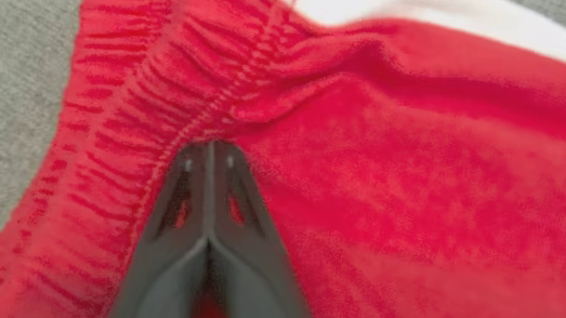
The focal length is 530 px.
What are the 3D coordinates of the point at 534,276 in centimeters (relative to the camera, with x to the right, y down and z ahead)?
(5.1, 2.4, 12.1)

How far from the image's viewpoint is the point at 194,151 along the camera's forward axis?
0.099m

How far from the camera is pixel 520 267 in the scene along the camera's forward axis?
123 mm

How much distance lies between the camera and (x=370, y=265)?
118 mm

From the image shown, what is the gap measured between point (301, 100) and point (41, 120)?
2.31 inches

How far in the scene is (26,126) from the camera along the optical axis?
0.111 meters

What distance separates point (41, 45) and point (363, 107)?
76mm

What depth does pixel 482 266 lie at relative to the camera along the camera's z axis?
0.121m

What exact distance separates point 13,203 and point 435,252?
0.090 meters

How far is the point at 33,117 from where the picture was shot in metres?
0.112

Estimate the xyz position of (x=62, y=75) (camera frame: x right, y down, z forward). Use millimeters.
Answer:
(-51, -19, 115)

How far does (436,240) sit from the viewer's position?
0.123m

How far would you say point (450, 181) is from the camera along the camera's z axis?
0.118m

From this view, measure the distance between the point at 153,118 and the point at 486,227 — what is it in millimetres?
73

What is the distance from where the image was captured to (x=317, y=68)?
4.73 inches

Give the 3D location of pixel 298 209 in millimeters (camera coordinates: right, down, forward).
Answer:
(3, 11, 119)
